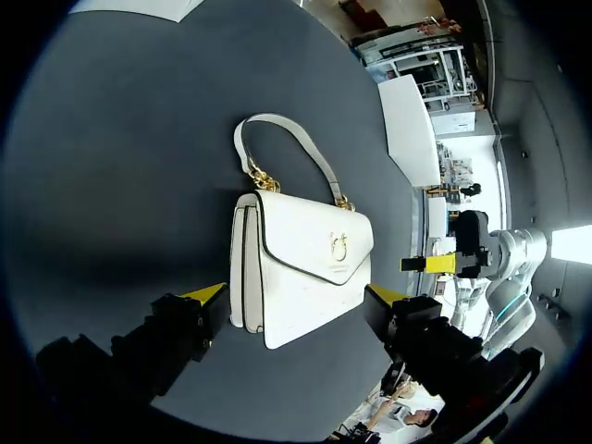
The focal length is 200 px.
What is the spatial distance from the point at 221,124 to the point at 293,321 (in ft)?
0.686

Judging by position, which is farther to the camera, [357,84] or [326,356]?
[357,84]

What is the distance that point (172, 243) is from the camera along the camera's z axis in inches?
5.67

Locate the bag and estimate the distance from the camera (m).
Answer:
[305, 268], 0.178 m

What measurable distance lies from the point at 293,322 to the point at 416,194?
962mm

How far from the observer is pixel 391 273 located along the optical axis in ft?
1.733

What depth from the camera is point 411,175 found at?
62.2 cm

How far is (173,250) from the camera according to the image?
5.68 inches

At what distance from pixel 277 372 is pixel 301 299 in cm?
14.9

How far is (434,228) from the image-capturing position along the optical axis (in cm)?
134.1

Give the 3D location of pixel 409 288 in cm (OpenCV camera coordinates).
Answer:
(51.2, 30.3, 73.9)

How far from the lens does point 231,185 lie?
187 mm

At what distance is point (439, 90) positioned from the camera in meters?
2.324

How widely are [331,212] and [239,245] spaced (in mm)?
111

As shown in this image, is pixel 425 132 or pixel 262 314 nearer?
pixel 262 314

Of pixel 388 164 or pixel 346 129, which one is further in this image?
pixel 388 164

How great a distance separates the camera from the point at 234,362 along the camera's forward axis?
17.4 centimetres

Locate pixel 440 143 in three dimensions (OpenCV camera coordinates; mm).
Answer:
(3992, -2118, 3988)
